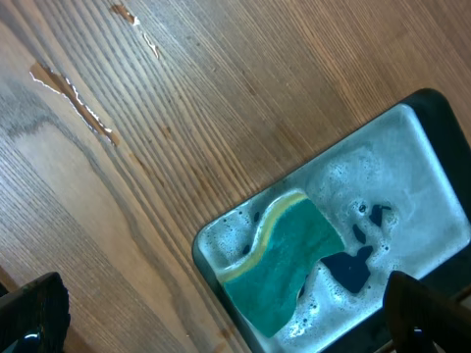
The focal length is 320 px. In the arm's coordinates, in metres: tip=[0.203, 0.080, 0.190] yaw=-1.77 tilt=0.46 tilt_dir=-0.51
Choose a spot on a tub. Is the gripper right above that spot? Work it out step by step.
Tub: at (443, 168)
Going straight down, the gripper lands at: (192, 208)
Error right in the image ~ 0.259 m
Error up in the image ~ 0.041 m
Image right, in the arm's axes = (cos(yaw), sin(yaw)) = (cos(-1.77), sin(-1.77)) = (-0.198, -0.980)
Image up, in the arm's axes = (-sin(yaw), cos(yaw)) = (0.980, -0.198)
Move = error right * image right + error up * image up = 0.259 * (-0.198, -0.980) + 0.041 * (0.980, -0.198) = (-0.011, -0.262) m
Goal = tip + move = (0.203, 0.080) + (-0.011, -0.262) = (0.192, -0.182) m
Length of the move = sqrt((-0.011)**2 + (-0.262)**2) = 0.262 m
Lined up (within 0.02 m)? 0.262 >= 0.02, so no
